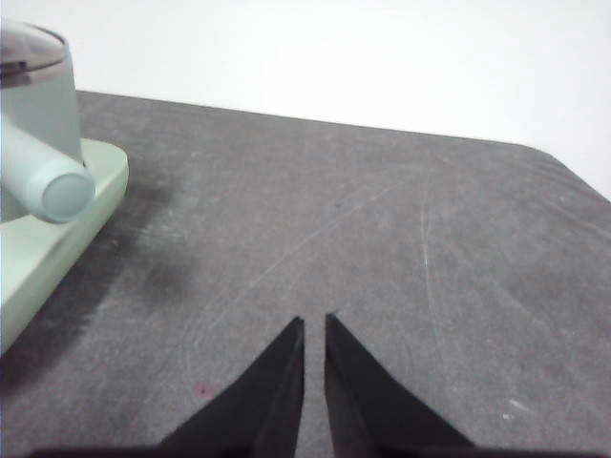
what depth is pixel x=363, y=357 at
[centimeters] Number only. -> 9.5
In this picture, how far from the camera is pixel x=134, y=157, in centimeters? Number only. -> 48.6
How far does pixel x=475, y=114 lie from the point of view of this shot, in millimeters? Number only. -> 693
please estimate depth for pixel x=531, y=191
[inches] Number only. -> 22.2
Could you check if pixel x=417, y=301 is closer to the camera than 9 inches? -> No
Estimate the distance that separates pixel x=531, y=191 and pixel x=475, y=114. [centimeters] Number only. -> 18.9
